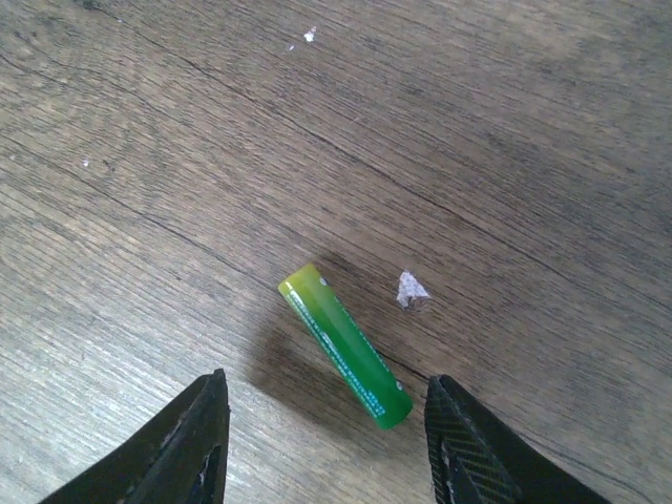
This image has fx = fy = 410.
From the spot where the gripper fingertips meet, where is the pale wood chip? I want three numbers in metres, along the camera axes x right, y down, z forward.
(0.017, -0.025, 0.007)

What move, in metres along the camera axes (x right, y down, z forward), would bring the gripper's fingertips exactly to the battery?
(0.001, -0.012, 0.000)

